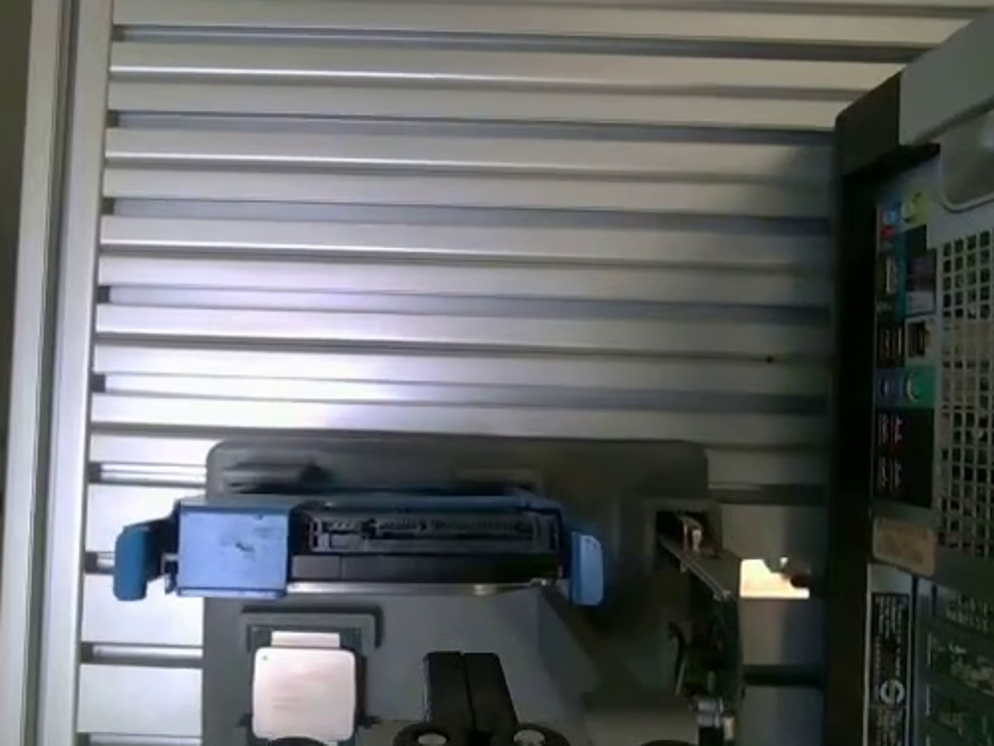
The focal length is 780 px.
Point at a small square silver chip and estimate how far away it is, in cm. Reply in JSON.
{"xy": [306, 695], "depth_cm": 31.7}
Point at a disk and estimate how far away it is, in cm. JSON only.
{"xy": [364, 548], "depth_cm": 18.7}
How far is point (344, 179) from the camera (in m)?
0.340
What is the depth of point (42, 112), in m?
0.346
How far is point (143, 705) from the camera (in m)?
0.342
